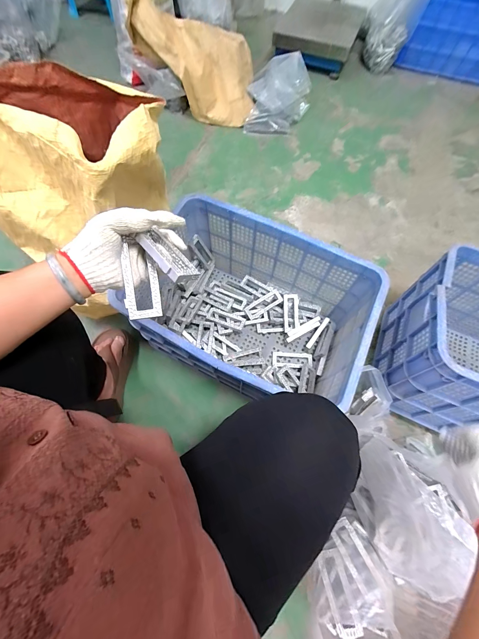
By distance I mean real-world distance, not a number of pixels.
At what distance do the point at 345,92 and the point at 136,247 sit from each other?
1.56 metres

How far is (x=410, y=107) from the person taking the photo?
4.294ft

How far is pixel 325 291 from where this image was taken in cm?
72.2

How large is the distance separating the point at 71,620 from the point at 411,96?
6.486ft

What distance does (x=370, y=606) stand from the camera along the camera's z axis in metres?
0.45

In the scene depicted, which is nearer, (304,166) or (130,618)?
(130,618)

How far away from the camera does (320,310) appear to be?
0.79m

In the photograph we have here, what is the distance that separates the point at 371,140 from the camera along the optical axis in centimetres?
118.4

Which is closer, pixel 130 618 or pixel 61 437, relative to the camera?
pixel 130 618

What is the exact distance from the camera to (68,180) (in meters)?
0.44

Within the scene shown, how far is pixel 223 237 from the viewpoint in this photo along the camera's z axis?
740 mm

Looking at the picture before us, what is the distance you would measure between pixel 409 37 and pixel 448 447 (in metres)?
1.89

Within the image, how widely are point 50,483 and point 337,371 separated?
552 mm

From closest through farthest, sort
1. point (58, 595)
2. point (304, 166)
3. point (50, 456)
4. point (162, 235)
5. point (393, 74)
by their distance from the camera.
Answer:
point (58, 595) → point (50, 456) → point (162, 235) → point (304, 166) → point (393, 74)

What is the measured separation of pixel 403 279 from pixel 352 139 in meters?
0.73

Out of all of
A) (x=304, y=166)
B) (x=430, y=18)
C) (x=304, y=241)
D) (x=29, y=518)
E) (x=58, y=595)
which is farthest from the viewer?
(x=430, y=18)

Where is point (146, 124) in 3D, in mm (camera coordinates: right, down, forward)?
(-148, -309, 422)

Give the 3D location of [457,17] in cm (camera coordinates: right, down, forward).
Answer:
(98.5, -135.8, 119.5)

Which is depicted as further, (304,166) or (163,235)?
(304,166)

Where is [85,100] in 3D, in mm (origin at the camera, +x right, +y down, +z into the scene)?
(-289, -409, 496)

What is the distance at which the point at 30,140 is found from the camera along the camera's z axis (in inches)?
15.67

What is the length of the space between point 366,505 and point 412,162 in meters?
1.29

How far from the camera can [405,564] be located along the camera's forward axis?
1.566ft
